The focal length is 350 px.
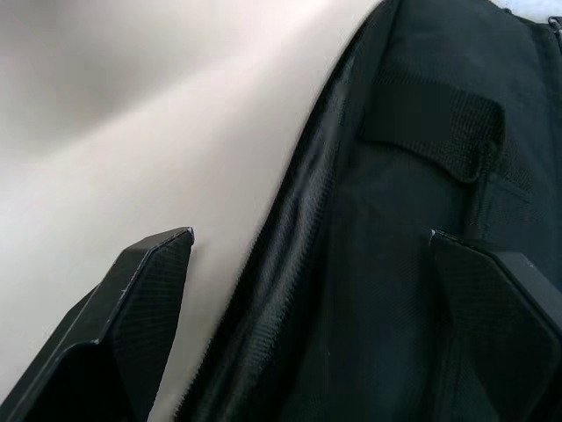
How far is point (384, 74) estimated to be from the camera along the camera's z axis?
139 millimetres

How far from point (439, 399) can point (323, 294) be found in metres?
0.043

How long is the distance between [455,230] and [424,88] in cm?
5.9

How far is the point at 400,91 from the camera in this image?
134mm

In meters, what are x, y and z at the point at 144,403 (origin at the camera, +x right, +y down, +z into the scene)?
(-0.027, 0.038, 0.068)

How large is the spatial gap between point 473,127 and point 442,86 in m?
0.021

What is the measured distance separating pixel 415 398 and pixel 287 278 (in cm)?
4.9

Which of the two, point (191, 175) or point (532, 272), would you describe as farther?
point (191, 175)

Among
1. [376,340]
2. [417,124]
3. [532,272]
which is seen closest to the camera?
[532,272]

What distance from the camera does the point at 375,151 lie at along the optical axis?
0.123 m

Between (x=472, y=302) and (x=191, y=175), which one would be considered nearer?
(x=472, y=302)

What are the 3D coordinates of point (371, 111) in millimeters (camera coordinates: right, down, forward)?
(35, -37, 130)

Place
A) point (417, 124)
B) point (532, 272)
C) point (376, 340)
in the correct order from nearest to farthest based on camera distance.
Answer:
point (532, 272)
point (376, 340)
point (417, 124)

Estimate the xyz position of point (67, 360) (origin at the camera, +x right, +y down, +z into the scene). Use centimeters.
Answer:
(-3.4, 2.4, 5.4)

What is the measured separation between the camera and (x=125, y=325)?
0.201 feet

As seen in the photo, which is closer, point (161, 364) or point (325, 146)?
point (161, 364)

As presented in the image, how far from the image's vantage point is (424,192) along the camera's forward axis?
117mm

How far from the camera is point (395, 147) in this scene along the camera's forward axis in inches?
4.93

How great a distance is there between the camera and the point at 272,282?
92 mm

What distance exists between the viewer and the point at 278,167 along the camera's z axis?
115mm

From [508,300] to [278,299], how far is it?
0.050 m

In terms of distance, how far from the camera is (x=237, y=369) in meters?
0.083
